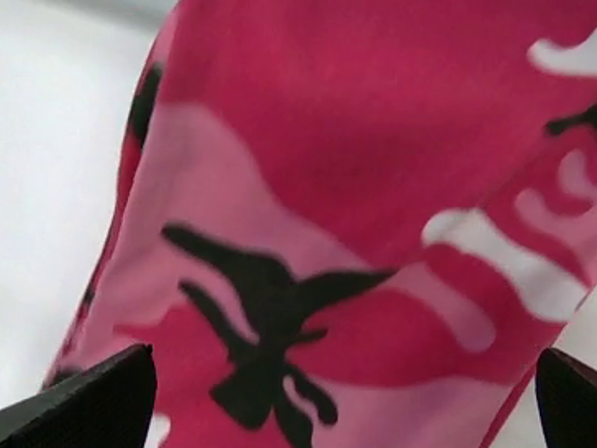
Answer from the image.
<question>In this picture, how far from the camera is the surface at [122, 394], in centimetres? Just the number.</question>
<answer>13.1</answer>
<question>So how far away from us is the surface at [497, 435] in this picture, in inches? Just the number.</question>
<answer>9.5</answer>
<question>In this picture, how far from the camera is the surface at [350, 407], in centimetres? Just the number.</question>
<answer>25.8</answer>
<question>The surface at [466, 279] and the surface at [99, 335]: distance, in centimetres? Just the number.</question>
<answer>16.3</answer>
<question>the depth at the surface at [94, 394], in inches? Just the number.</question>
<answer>4.7</answer>
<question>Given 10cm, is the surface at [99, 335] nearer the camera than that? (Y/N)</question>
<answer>N</answer>
